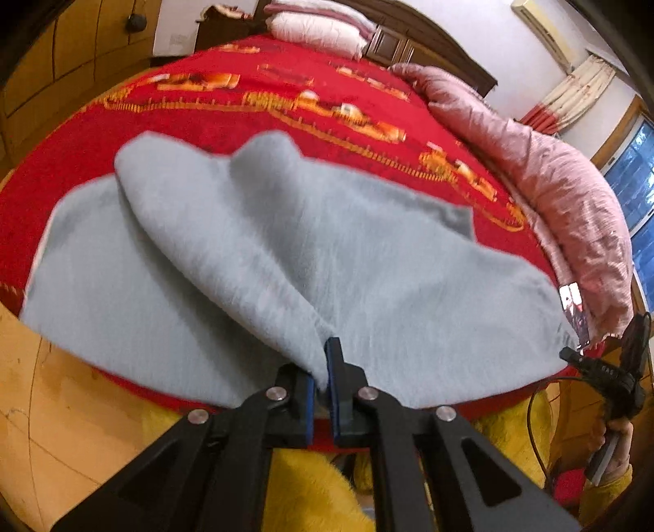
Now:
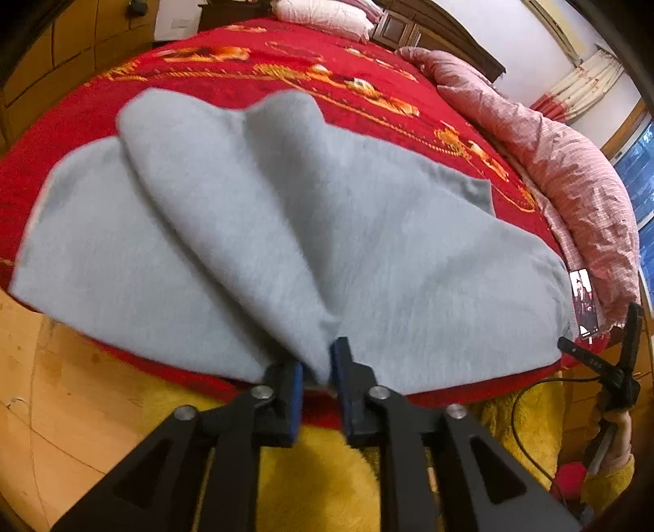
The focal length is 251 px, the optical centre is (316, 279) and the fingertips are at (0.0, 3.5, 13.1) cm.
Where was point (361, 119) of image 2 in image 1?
[343, 151]
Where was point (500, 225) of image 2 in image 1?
[480, 251]
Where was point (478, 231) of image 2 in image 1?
[457, 257]
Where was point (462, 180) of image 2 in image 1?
[441, 209]
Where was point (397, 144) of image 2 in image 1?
[377, 175]
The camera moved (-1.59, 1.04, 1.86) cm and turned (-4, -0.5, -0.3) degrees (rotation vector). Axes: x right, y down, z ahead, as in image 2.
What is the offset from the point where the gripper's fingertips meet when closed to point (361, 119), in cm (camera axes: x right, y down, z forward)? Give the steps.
Match in image 1: (343, 151)
Lens distortion: too large to triangulate
Depth ≈ 24.5 cm
Right of the camera ≈ 5.3 cm
Down from the camera ≈ -18.5 cm
Offset = (right, down, depth) − fingertips = (5.3, -18.5, 24.5) − (0.0, 3.5, 13.1) = (5.3, -22.0, 11.4) cm
Is that point where the fingertips would close? no
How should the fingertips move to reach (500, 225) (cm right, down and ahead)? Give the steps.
Match in image 1: (480, 251)
Lens distortion: too large to triangulate
Depth ≈ 21.5 cm
Right of the camera ≈ 20.3 cm
Down from the camera ≈ -5.9 cm
Offset = (right, down, depth) − fingertips = (20.3, -5.9, 21.5) − (0.0, 3.5, 13.1) = (20.3, -9.4, 8.4) cm
Is that point where the fingertips would close? no
